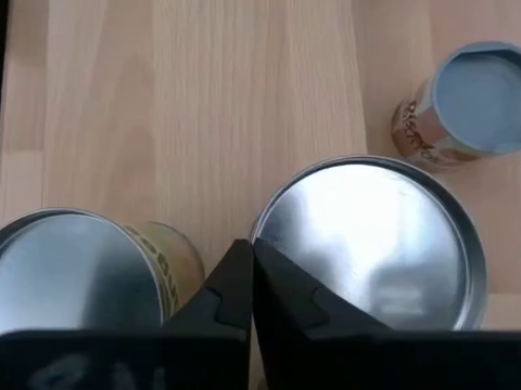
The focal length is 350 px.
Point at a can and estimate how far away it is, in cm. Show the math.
Position in the image: (479, 113)
Endpoints: (457, 50), (487, 156)
Size in the image = √((487 - 457)² + (156 - 50)²) = 110 px
Real size ≈ 6.1 cm
Distance from the camera = focal length × real size / size in the image = 350 × 6.1 / 110 = 19.4 cm
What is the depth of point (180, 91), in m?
0.21
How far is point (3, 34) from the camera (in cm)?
28.4
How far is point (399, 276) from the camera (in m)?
0.13
